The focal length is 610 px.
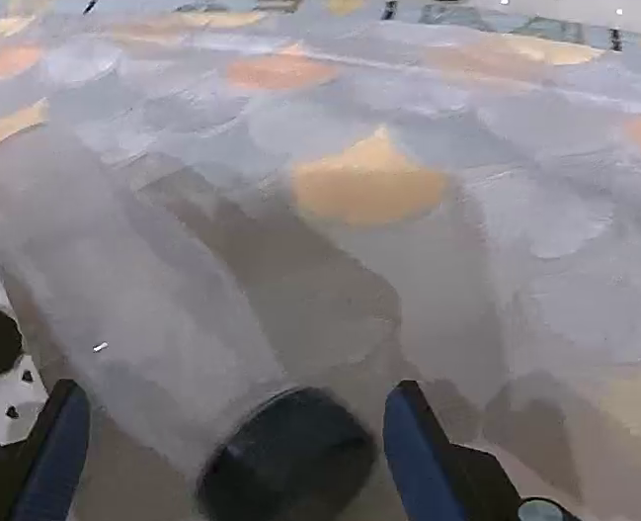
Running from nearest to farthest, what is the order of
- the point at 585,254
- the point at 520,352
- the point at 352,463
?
1. the point at 352,463
2. the point at 520,352
3. the point at 585,254

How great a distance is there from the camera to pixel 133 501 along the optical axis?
0.500 ft

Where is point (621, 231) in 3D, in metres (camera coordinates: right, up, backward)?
(0.107, 0.010, -0.197)

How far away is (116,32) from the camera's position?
35.0cm

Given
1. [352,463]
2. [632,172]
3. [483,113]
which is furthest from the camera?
[483,113]

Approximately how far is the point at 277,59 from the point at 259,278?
14.8 centimetres

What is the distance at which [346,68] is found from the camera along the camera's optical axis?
0.289 metres

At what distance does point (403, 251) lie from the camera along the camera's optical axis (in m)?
0.204

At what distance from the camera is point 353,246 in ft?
0.683

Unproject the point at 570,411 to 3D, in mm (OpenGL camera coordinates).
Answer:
(70, -42, -157)

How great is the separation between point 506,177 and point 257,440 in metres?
0.150

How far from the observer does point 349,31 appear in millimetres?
317

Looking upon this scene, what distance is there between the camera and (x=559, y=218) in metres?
0.205

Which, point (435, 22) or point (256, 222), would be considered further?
point (435, 22)

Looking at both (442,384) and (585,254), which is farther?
(585,254)

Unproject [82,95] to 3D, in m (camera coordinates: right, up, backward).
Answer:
(-0.129, 0.091, -0.308)

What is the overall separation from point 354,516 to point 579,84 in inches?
8.59

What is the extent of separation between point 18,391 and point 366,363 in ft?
0.325

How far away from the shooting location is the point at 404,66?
28.4 cm

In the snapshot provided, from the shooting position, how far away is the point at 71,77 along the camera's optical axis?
322mm

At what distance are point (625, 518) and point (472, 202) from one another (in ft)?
0.401

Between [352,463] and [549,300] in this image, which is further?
[549,300]

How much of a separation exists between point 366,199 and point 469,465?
14.3cm
